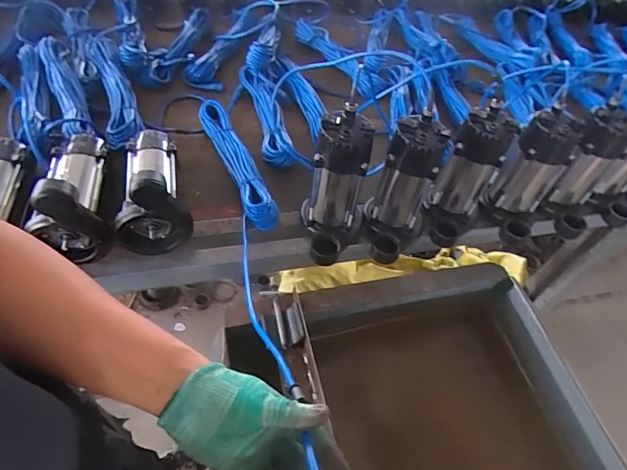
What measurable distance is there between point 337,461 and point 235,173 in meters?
0.607

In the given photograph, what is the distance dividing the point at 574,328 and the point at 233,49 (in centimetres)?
152.4

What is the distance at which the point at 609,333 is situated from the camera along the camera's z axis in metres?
1.512

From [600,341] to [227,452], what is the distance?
163.9 cm

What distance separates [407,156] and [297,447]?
449 mm

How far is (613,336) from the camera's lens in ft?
4.956

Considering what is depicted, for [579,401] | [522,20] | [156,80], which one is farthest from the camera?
[522,20]

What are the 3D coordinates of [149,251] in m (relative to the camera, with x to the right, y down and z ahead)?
(-0.282, 0.028, 0.725)

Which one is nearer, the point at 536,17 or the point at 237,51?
the point at 237,51

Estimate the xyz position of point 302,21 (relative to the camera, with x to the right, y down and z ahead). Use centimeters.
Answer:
(-2.8, -58.2, 113.2)

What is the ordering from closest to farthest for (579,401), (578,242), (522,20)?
(579,401) < (578,242) < (522,20)

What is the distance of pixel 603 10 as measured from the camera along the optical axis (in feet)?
4.735

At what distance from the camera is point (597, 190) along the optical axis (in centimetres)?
88.1

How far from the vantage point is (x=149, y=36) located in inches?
48.94

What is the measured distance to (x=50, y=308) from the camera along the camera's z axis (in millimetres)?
363

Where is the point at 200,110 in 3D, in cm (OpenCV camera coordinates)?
(-24.7, -27.5, 92.2)

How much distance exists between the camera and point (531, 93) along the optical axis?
3.523ft

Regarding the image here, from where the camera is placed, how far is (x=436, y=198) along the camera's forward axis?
0.813 m

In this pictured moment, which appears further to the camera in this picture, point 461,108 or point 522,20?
point 522,20

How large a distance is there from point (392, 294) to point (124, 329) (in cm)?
47.7

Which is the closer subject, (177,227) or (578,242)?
(177,227)

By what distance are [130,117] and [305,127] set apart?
39.6 cm

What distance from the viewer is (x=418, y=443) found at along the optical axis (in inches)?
27.73
